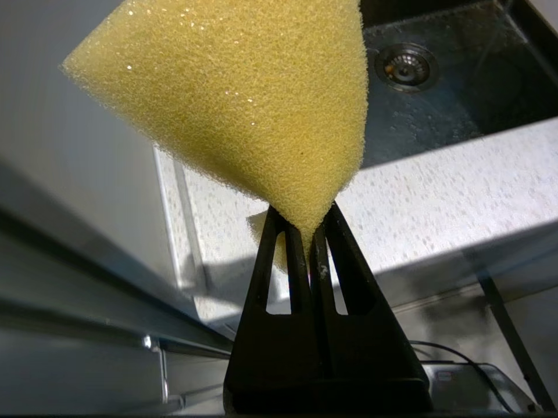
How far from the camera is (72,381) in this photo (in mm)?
206

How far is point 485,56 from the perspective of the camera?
2.335 feet

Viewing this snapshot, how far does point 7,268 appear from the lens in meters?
0.16

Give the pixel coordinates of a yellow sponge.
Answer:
[242, 98]

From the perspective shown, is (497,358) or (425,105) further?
(497,358)

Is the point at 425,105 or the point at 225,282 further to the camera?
the point at 425,105

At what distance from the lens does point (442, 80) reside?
0.70m

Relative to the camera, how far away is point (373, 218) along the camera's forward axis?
1.145 ft

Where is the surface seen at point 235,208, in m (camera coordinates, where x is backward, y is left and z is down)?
(-0.359, 0.041, -0.001)

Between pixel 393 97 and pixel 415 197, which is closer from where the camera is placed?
pixel 415 197

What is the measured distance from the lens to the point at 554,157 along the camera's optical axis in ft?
1.23

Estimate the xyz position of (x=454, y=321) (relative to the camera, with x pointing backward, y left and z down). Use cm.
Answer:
(-105.3, -48.9, 31.3)

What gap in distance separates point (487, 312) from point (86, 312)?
3.648 ft

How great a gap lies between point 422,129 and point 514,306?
62.7 cm

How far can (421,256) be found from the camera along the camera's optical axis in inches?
13.20

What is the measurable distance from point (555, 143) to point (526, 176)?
0.05 m

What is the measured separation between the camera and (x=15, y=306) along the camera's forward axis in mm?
167

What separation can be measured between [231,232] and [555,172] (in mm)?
316
